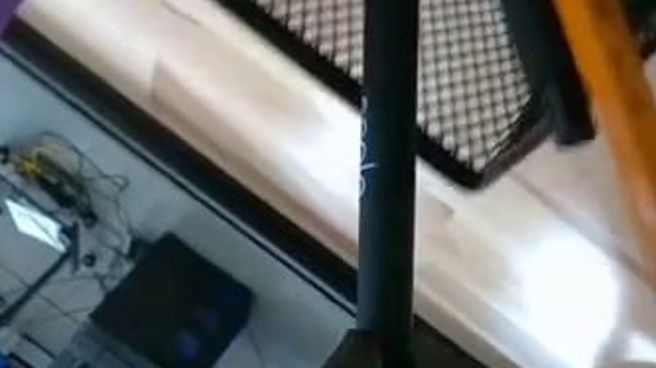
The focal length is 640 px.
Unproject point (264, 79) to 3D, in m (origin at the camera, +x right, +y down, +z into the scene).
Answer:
(-0.029, -0.048, 0.305)

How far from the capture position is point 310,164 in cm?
32.4

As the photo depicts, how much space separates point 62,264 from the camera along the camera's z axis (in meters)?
2.82

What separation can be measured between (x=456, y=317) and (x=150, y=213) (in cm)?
220.4

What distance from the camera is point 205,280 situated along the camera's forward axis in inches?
95.01

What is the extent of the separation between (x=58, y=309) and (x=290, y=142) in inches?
118.76

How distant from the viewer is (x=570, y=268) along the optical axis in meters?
0.27

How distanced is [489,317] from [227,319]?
2.13m

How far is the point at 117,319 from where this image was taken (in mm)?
2272

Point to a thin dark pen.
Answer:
(367, 124)

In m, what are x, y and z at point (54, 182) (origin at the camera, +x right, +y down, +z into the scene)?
(-1.111, -0.004, 2.602)

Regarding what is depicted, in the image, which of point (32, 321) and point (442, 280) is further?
point (32, 321)

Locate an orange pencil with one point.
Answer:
(623, 184)

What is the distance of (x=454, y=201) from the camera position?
0.942 feet

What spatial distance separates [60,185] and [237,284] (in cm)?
84.0

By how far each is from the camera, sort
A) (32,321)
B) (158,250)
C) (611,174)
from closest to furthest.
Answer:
(611,174), (158,250), (32,321)

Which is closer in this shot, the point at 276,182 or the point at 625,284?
the point at 625,284

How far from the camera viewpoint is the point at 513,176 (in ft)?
0.85

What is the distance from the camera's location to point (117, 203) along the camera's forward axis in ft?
8.13
